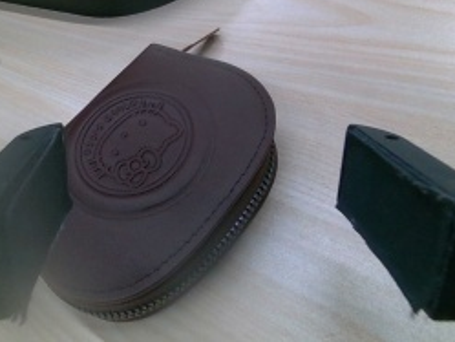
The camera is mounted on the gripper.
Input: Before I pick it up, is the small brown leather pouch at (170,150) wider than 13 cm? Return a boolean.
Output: false
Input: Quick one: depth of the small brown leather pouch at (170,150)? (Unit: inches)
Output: Somewhere near 5.8 in.
